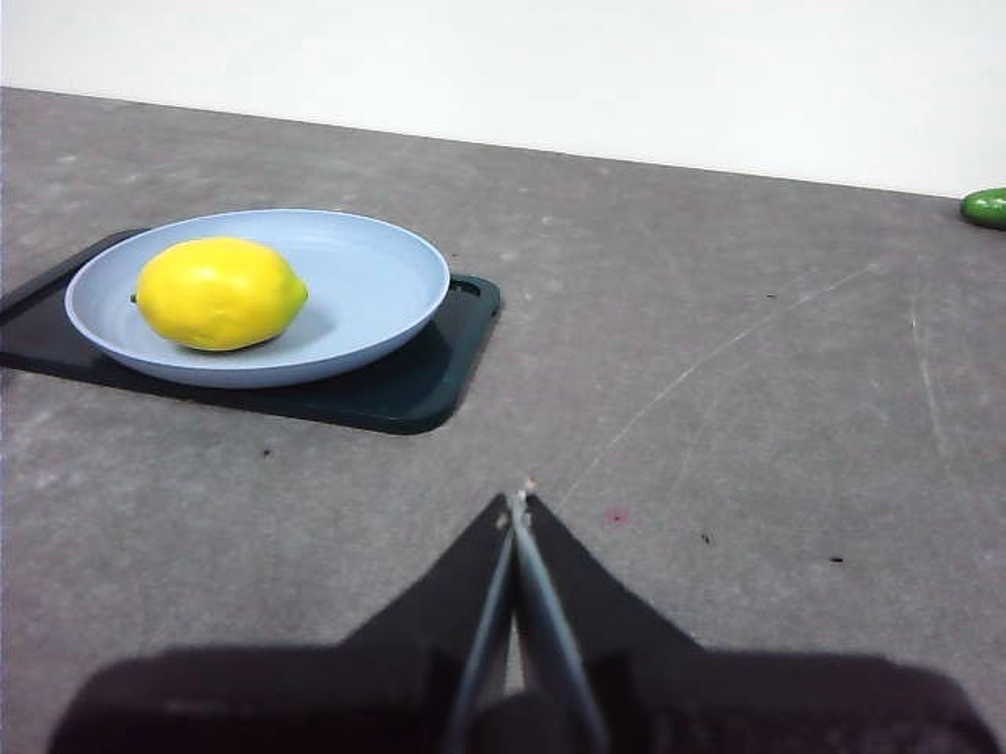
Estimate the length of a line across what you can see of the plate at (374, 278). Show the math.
Physical size ≈ 19.3 cm
Edges: (65, 298), (442, 298)
Apparent size = 442 − 65 = 377 px
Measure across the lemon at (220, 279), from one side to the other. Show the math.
Physical size ≈ 5.7 cm
Edges: (220, 237), (220, 349)
Apparent size = 349 − 237 = 112 px
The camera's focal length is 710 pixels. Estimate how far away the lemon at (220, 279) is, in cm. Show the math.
Distance from the camera = focal length × physical size / apparent size = 710 × 5.7 / 112 = 36.1 cm
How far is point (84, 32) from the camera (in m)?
0.78
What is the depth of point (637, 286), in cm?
49.9
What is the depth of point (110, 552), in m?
0.27
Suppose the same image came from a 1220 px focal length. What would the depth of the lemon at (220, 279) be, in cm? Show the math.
Distance from the camera = focal length × physical size / apparent size = 1220 × 5.7 / 112 = 62.1 cm
